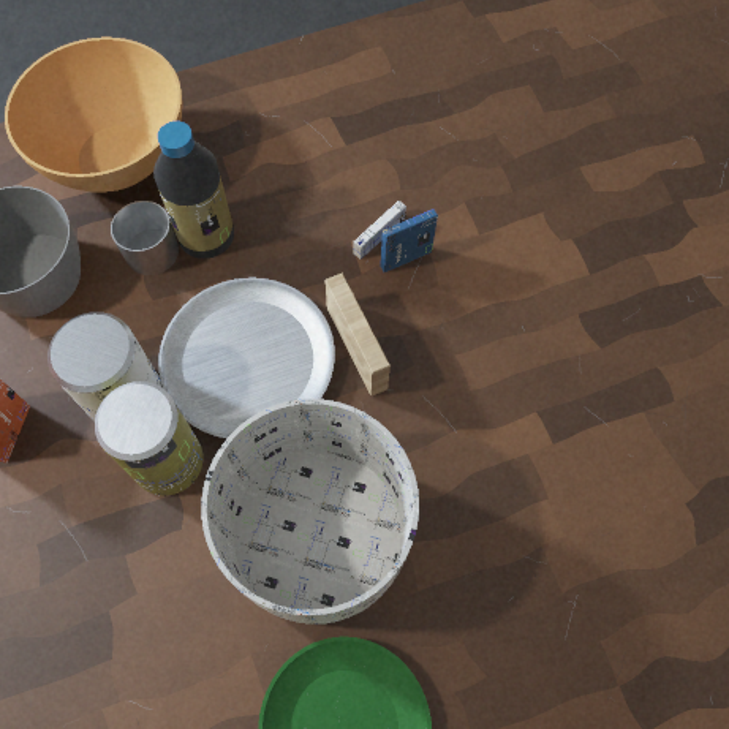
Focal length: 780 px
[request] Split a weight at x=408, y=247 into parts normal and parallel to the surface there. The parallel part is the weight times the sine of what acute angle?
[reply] Roughly 90 degrees
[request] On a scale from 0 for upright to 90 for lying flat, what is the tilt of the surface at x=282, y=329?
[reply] Roughly 90 degrees
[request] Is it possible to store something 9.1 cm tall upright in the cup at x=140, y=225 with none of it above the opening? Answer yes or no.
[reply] No
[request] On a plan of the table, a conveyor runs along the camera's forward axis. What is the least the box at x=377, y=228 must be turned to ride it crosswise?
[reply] Roughly 47 degrees
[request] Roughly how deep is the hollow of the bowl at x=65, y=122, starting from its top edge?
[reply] Roughly 8.2 cm
